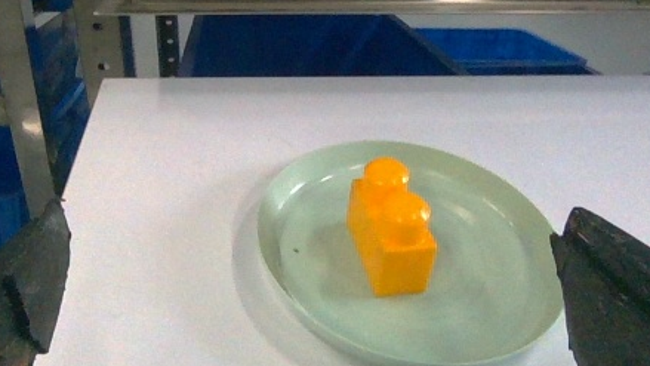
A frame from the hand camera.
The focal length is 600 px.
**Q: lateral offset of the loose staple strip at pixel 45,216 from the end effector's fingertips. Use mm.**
no loose staple strip in view

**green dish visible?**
yes

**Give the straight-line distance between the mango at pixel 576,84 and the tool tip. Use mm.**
mango not found

